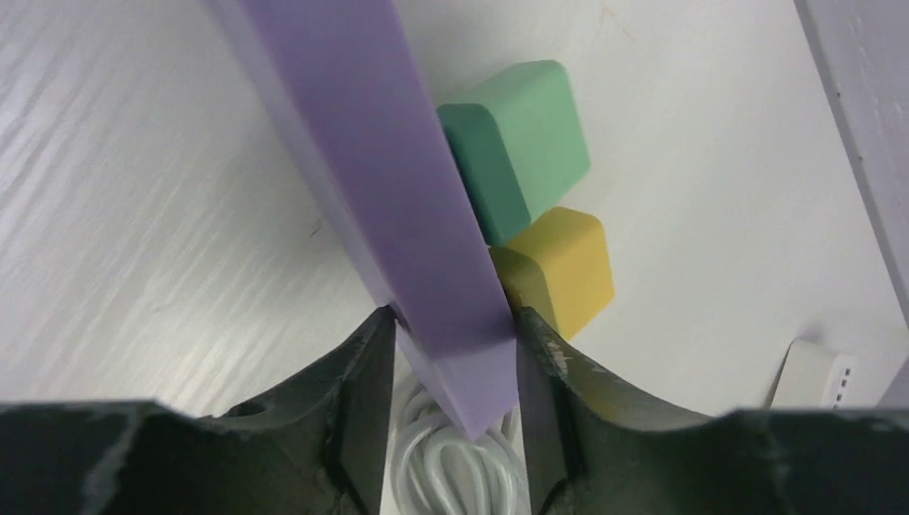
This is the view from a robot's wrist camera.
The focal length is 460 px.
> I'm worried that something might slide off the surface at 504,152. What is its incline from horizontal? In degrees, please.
13
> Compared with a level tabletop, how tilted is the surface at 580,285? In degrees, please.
13
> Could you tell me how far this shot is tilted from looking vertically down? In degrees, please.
34
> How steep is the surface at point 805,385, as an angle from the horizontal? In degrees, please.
88
